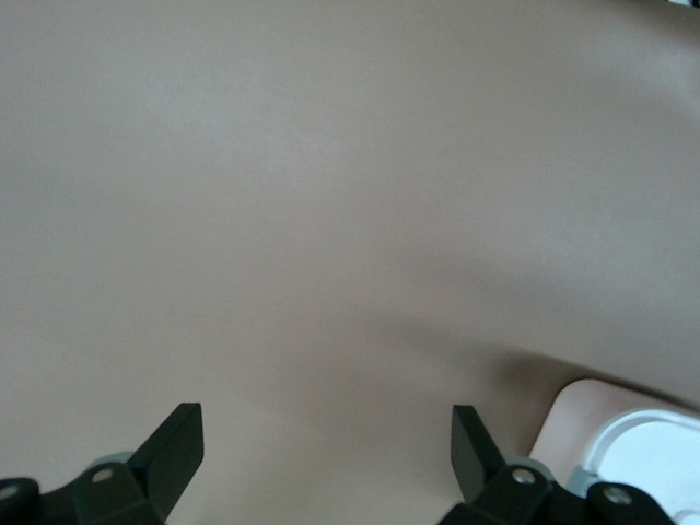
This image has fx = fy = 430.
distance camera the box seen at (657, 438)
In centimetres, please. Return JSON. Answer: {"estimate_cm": 43.6}
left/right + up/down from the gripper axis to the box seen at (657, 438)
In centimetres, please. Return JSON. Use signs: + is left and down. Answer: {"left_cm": -32.6, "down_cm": 13.9}
